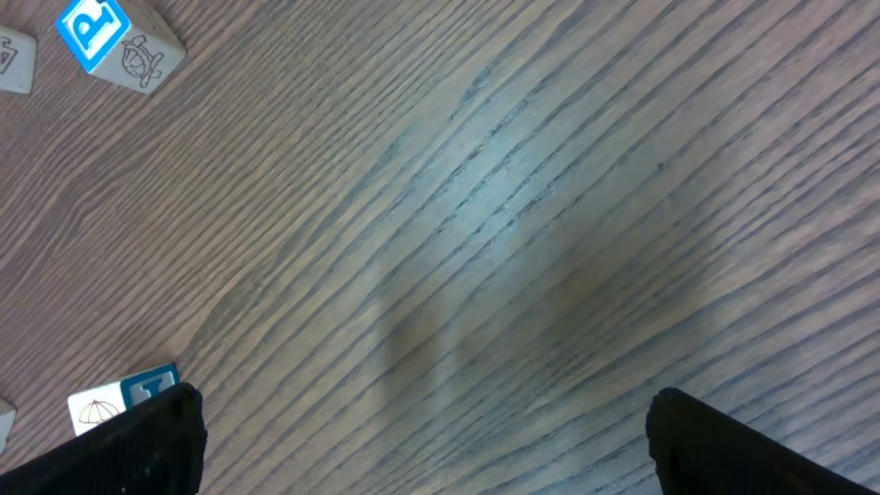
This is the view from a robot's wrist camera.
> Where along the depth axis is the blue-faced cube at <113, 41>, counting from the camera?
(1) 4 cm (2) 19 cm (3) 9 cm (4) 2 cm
2
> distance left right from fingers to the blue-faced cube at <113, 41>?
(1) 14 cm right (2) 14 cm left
2
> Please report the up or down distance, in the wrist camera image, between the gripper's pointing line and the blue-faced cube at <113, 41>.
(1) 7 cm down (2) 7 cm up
2
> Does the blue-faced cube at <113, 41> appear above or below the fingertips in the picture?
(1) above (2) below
1
